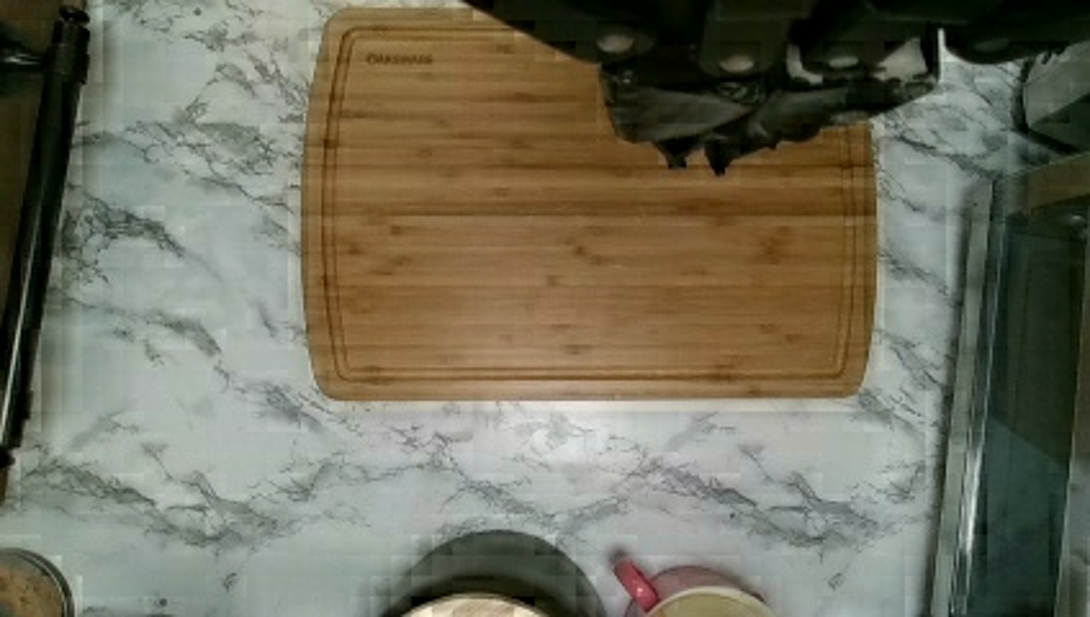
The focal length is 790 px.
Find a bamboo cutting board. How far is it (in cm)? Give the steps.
Pixel: (579, 258)
Edge pixels: (302, 204), (875, 204)
Apparent span = 875 - 302 = 573 px
True span ≈ 42.0 cm
Distance = focal length · true span / apparent span = 790 · 42.0 / 573 = 57.9 cm
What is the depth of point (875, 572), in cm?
58.3
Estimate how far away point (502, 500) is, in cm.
58.0
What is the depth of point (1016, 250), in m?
0.559
